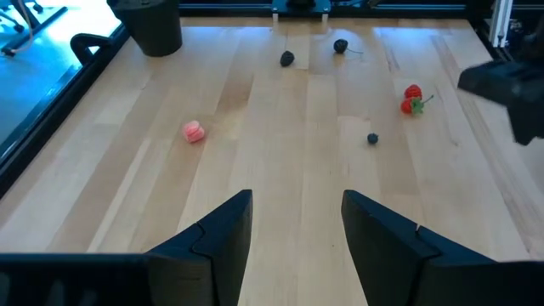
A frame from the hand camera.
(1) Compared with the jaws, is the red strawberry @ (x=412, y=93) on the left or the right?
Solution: right
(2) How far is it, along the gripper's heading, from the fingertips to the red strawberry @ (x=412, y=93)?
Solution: 33 cm
